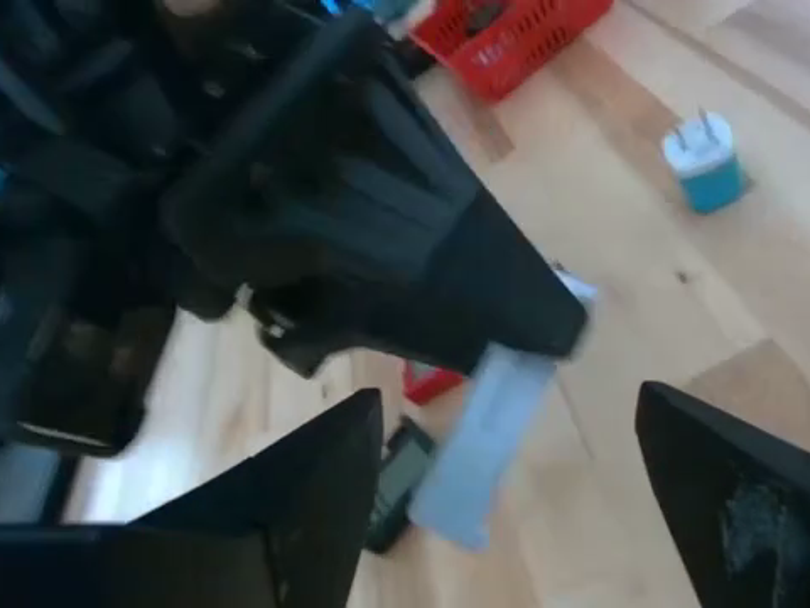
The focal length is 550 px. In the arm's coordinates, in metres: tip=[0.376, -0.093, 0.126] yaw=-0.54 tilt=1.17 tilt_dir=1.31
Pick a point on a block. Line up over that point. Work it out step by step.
Block: at (488, 443)
Going straight down, the gripper lands at: (700, 576)
Error right in the picture: about -0.014 m
Error up in the picture: about 0.002 m
Picture right, in the arm's axes = (cos(yaw), sin(yaw)) = (cos(-0.54), sin(-0.54)) = (0.858, -0.514)
Picture up, in the arm's axes = (-sin(yaw), cos(yaw)) = (0.514, 0.858)
Move = error right * picture right + error up * picture up = -0.014 * (0.858, -0.514) + 0.002 * (0.514, 0.858) = (-0.011, 0.009) m
Goal = tip + move = (0.376, -0.093) + (-0.011, 0.009) = (0.365, -0.084) m
Distance to move = sqrt((-0.011)^2 + 0.009^2) = 0.014 m
Lined up before moving (within 0.02 m)? 0.014 < 0.02, so yes
